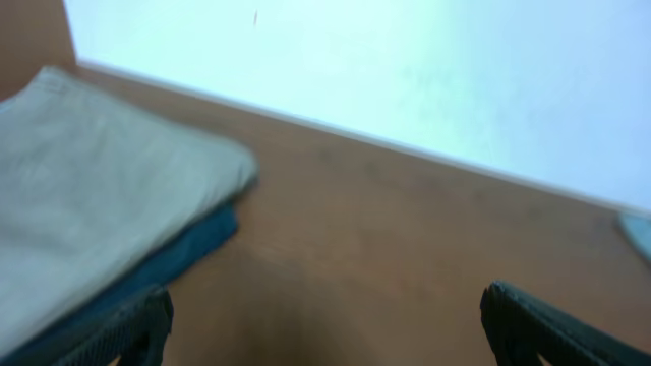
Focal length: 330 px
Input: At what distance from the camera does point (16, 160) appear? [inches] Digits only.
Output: 12.8
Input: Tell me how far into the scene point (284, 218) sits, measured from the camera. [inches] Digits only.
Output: 17.4
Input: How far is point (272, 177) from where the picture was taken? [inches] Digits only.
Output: 19.9
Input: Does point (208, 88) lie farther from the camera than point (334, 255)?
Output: Yes
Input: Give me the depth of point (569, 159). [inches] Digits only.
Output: 24.8
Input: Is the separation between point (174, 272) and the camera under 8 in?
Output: No
